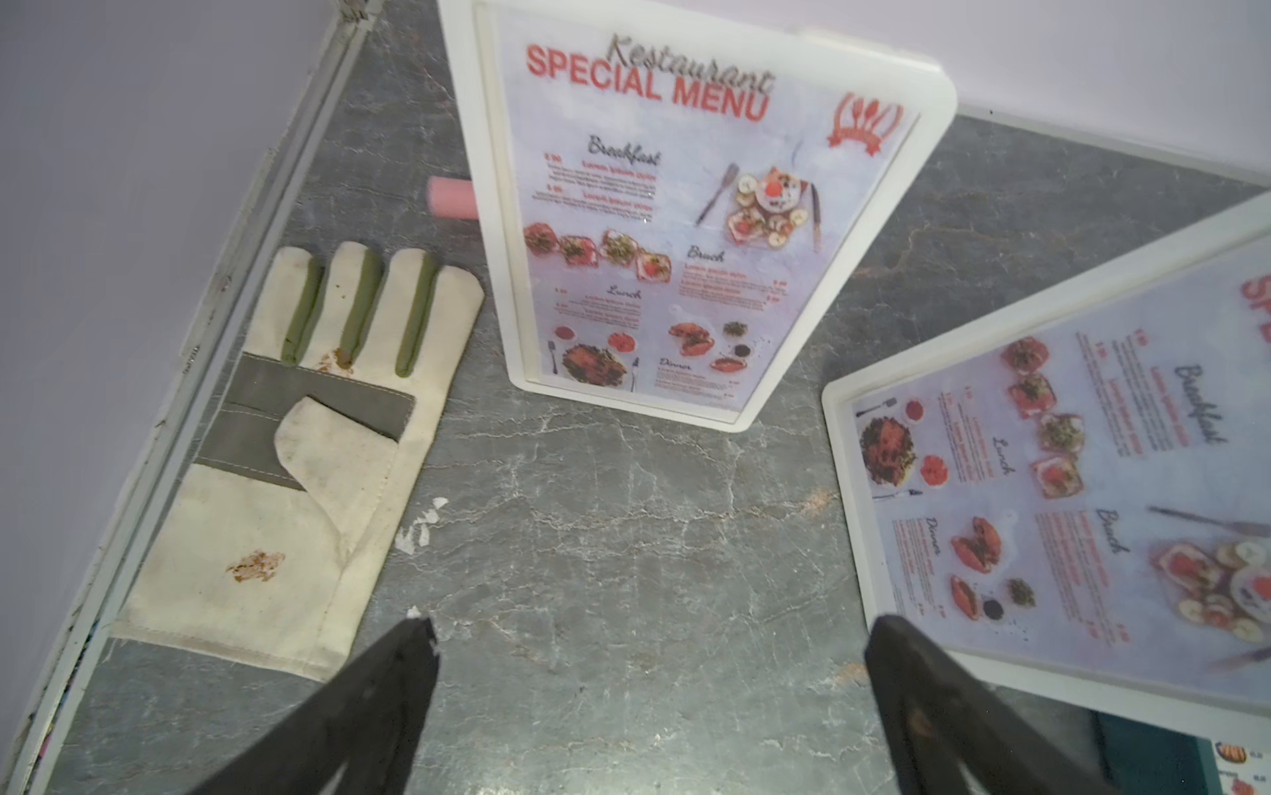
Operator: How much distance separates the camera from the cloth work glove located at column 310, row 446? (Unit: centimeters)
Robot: 28.7 centimeters
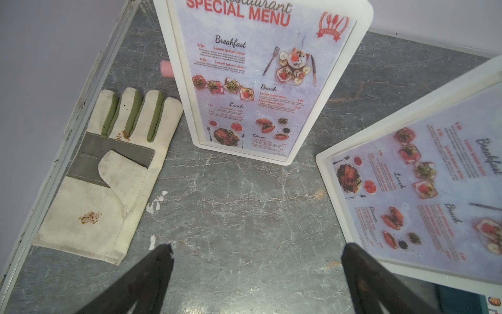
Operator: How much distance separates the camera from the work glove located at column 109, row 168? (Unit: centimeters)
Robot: 28.1 centimeters
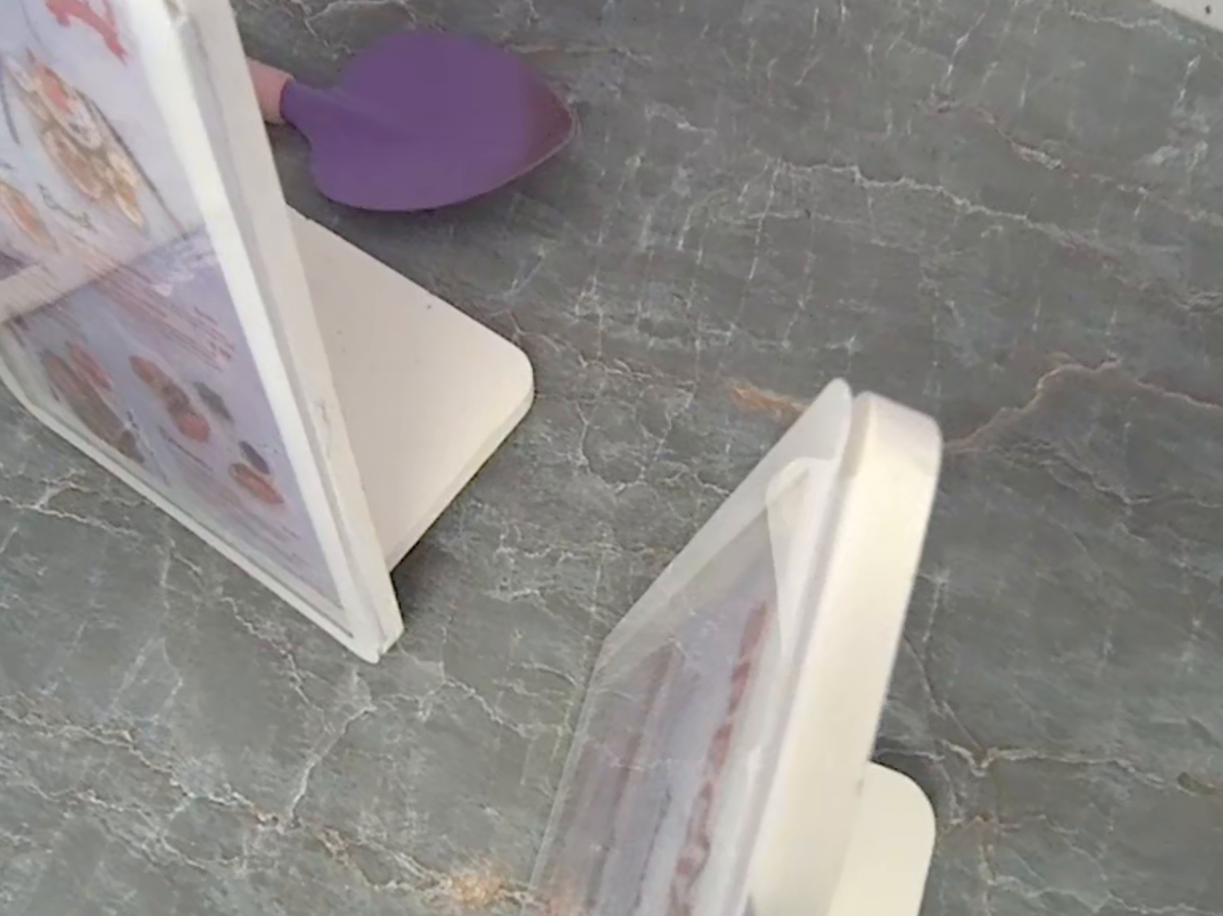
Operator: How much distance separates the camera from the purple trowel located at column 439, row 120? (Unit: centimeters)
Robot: 38.2 centimeters
